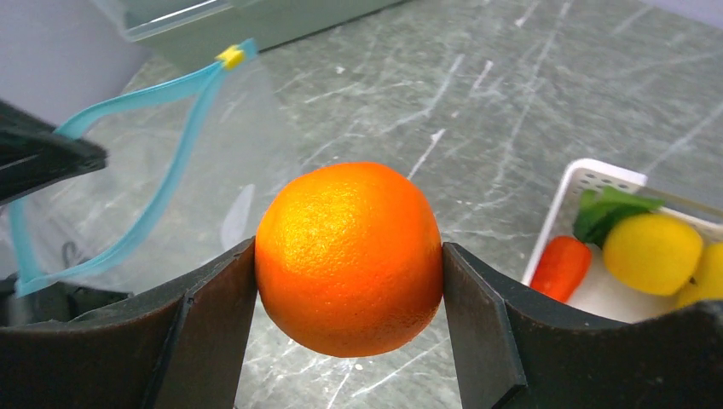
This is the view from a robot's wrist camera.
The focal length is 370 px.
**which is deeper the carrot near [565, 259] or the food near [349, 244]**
The carrot

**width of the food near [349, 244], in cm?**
6.5 cm

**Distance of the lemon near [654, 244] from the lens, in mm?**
329 mm

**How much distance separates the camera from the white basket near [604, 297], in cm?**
38.8 cm

